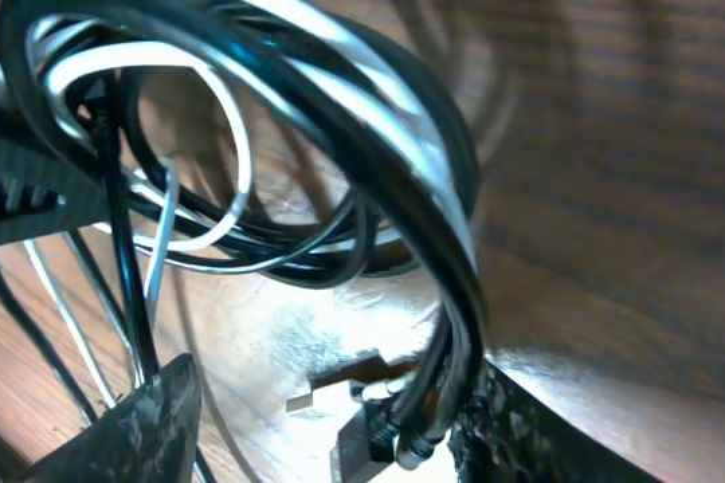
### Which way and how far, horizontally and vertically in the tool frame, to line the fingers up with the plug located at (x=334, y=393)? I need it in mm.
7 mm to the right, 24 mm down

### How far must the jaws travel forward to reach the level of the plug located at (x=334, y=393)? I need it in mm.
roughly 26 mm

